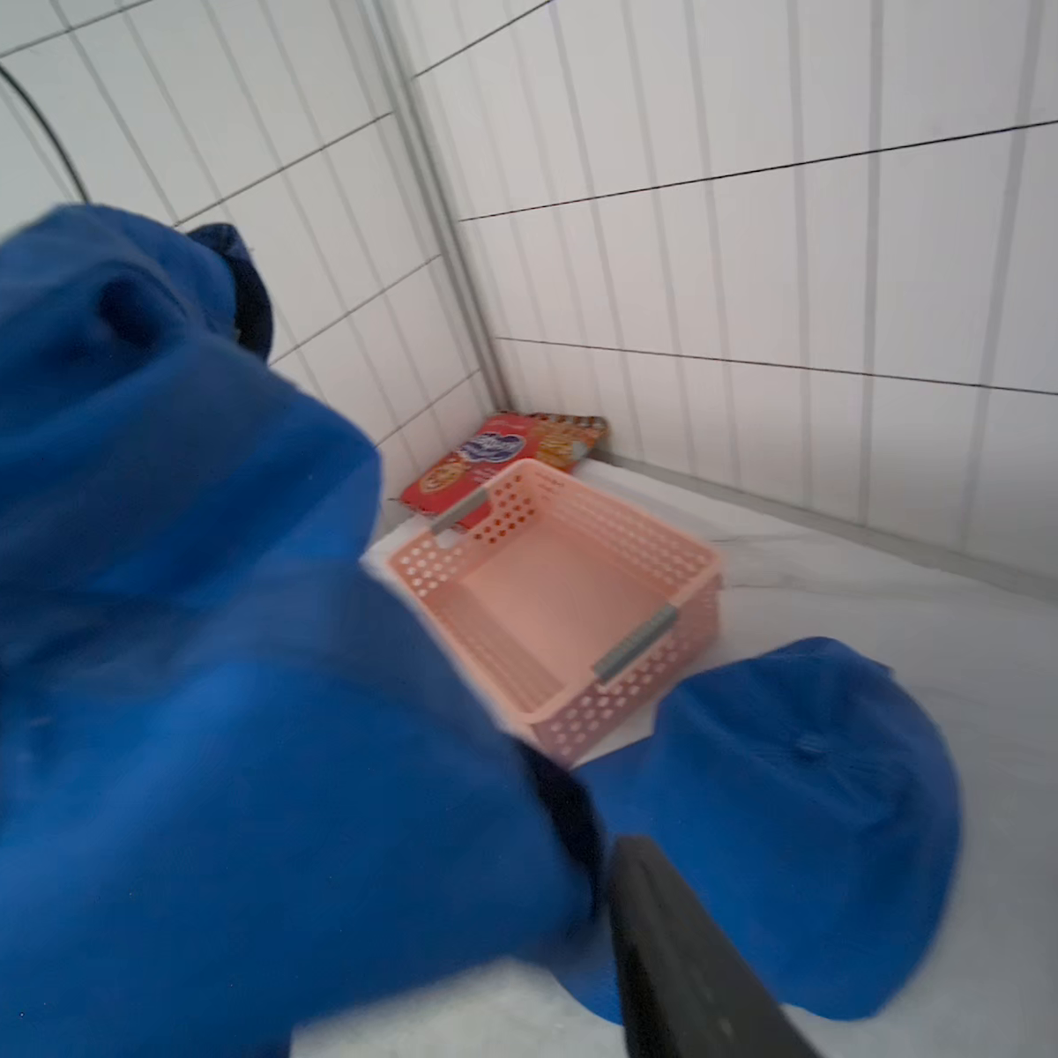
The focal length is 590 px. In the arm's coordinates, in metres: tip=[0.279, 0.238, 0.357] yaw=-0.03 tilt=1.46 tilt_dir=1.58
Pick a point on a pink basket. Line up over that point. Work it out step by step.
Pink basket: pixel (659, 659)
Spot straight below the gripper: below the picture
Offset right in the picture ≈ 0.069 m
Offset up in the picture ≈ 0.303 m
Picture right, in the arm's axes = (cos(yaw), sin(yaw)) = (cos(-0.03), sin(-0.03)) = (1.000, -0.030)
Picture up, in the arm's axes = (-sin(yaw), cos(yaw)) = (0.030, 1.000)
Move = offset right * picture right + offset up * picture up = 0.069 * (1.000, -0.030) + 0.303 * (0.030, 1.000) = (0.078, 0.301) m
Goal = tip + move = (0.279, 0.238) + (0.078, 0.301) = (0.357, 0.539) m
Distance to move = sqrt(0.078^2 + 0.301^2) = 0.311 m
Lined up before moving (within 0.02 m)? 0.311 >= 0.02, so no
